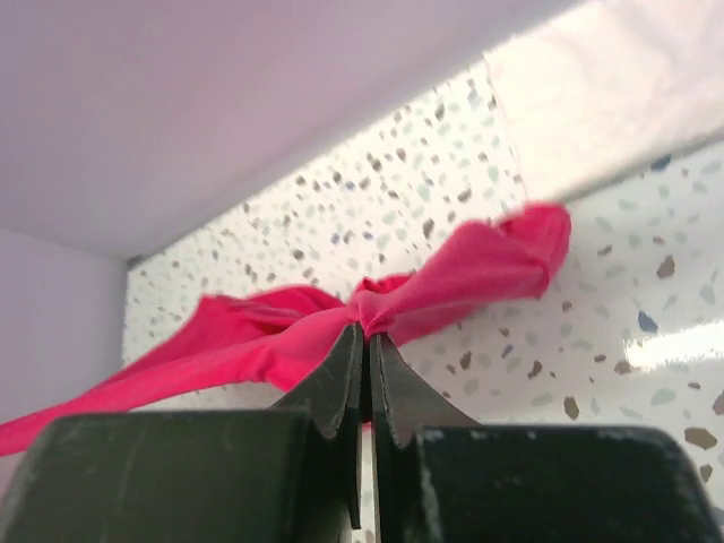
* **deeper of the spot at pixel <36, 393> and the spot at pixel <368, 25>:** spot at pixel <36, 393>
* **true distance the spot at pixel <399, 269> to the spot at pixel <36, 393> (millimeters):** 709
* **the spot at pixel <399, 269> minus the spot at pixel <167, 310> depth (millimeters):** -278
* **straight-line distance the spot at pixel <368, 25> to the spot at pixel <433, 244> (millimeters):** 281
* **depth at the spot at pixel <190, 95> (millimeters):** 602
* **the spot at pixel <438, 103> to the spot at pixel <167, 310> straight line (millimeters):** 612
